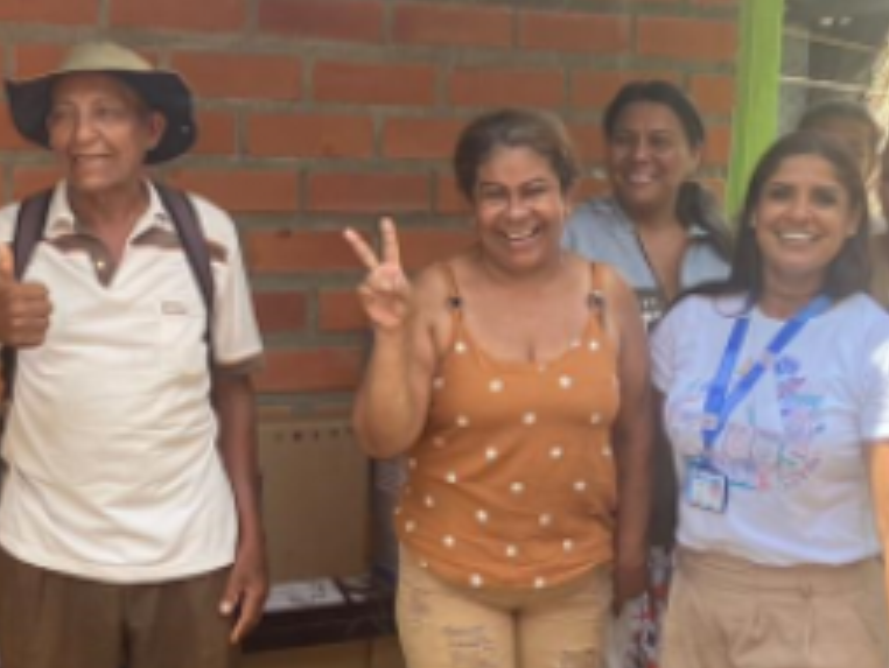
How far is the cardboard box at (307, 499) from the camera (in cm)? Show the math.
Edges: (310, 416), (322, 576)
True size ~ 36.8 cm
Size in the image = sqrt((322 - 310)**2 + (576 - 416)**2) = 160 px
Focal length ~ 1610 px
Distance from the camera = focal length * true size / size in the image = 1610 * 36.8 / 160 = 370.3 cm
